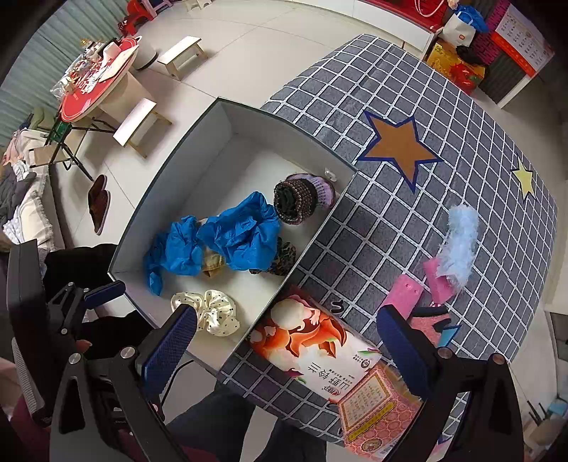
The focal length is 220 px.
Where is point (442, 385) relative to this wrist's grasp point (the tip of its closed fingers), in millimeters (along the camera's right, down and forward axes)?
(53, 12, -80)

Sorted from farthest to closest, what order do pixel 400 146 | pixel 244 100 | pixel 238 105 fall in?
pixel 244 100
pixel 400 146
pixel 238 105

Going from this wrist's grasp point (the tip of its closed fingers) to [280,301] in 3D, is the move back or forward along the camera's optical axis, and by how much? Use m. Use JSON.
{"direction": "forward", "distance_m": 0.113}

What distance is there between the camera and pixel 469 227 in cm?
23.6

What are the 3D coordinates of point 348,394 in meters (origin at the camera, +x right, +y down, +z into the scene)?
(0.080, 0.195, 0.226)

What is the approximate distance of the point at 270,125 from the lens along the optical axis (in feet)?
0.802

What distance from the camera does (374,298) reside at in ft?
0.957

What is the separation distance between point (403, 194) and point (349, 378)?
0.273m

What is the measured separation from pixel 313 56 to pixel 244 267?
1.305 m

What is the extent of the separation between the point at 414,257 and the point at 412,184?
0.114 m

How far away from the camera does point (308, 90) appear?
0.314 metres

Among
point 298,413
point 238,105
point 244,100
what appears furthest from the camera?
point 244,100

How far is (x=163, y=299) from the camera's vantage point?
0.281 m

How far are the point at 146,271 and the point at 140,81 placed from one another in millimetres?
1789

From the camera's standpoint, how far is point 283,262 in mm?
285

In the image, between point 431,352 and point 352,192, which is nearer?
point 431,352

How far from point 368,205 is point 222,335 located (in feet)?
0.898

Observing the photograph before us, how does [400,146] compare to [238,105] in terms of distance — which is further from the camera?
[400,146]

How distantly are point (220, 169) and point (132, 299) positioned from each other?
0.756 ft

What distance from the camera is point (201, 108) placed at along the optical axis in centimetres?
95.1

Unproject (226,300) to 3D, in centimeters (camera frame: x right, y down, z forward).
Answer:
(-8.3, 8.0, 28.9)

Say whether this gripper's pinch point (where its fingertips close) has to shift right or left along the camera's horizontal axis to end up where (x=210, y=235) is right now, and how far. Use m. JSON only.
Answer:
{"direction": "left", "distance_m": 0.091}

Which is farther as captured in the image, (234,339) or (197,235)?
(234,339)

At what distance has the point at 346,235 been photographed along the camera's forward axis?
0.993ft

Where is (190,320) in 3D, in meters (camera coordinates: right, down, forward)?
(-0.048, 0.039, 0.098)

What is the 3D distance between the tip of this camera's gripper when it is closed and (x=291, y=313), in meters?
0.118

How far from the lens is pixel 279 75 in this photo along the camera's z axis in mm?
922
